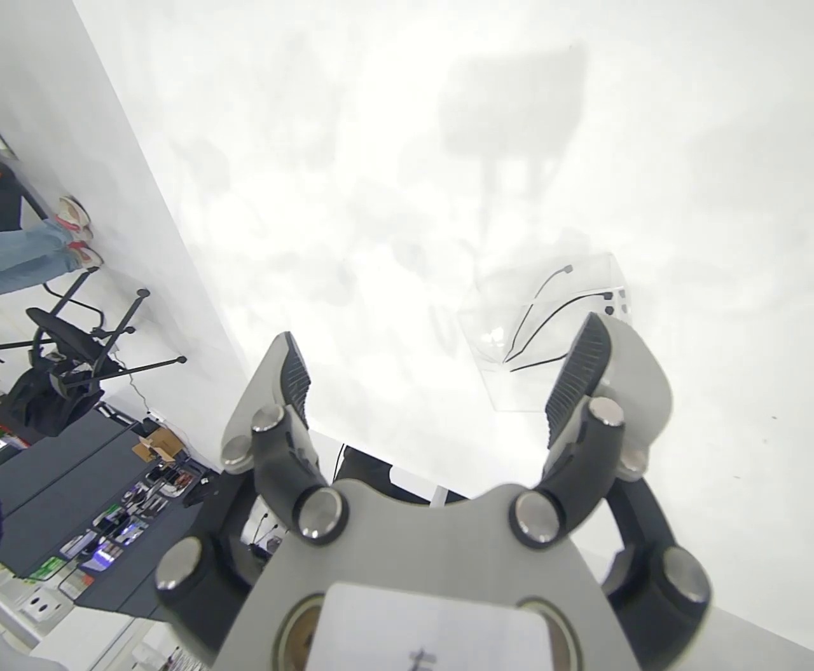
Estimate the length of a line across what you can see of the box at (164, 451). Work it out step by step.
Actual span ~ 44.0 cm
Endpoints: (147, 437), (174, 460)
Span in the image = sqrt((174 - 147)**2 + (460 - 437)**2) = 35 px
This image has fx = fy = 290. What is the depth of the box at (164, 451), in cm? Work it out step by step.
Depth = focal length * actual span / span in the image = 290 * 44.0 / 35 = 364.6 cm
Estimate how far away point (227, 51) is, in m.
0.181
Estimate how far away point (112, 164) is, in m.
1.290
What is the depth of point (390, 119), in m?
0.169
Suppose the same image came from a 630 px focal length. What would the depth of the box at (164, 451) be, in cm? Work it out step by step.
Depth = focal length * actual span / span in the image = 630 * 44.0 / 35 = 792.0 cm
